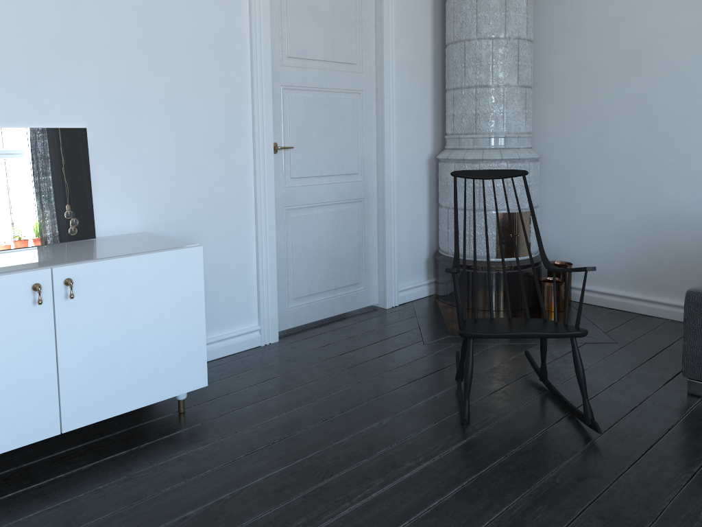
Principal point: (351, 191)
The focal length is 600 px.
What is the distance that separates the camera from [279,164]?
140 inches

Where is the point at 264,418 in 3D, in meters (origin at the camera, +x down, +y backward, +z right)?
(0.96, -2.55, -0.36)

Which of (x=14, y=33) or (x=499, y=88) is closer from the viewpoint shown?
(x=14, y=33)

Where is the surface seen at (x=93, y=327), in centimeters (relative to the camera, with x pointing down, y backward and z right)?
(51, -225, -96)

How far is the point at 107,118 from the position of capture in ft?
9.21

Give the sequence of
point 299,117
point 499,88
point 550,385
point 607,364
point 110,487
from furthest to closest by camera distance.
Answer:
point 499,88 > point 299,117 > point 607,364 > point 550,385 > point 110,487

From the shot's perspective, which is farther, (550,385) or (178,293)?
(550,385)

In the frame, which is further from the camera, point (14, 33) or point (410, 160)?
point (410, 160)

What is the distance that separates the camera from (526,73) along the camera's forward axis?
161 inches

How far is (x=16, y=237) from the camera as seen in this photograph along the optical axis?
253 centimetres

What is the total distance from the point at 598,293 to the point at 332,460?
265cm

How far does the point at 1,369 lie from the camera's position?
80.6 inches

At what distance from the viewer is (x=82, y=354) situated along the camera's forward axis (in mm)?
2232

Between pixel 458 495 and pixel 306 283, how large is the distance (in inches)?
76.1

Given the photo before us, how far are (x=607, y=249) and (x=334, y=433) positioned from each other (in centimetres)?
254

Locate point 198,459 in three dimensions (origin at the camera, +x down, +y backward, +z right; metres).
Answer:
(0.99, -2.23, -0.56)

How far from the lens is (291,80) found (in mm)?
3595

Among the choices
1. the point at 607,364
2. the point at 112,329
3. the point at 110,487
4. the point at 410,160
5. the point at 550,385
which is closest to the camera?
the point at 110,487

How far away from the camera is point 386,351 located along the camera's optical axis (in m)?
3.33

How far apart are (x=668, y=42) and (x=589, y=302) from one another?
178 cm

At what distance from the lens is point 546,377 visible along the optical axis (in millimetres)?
2823

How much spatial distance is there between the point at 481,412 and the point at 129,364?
147cm

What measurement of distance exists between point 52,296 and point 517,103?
306 cm
